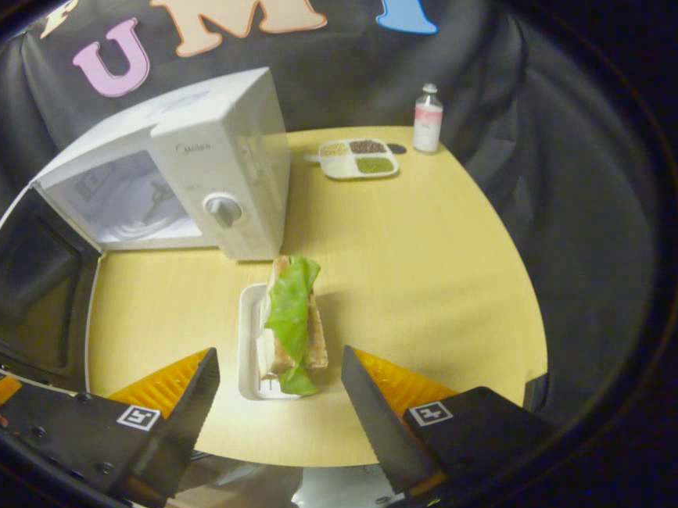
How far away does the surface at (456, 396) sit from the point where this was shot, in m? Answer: 0.081
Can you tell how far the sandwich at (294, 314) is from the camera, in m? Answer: 0.162
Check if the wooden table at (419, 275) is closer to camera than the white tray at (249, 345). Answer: No
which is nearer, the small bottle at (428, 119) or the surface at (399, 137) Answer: small bottle at (428, 119)
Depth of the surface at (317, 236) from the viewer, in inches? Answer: 14.4
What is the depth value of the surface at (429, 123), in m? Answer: 0.432
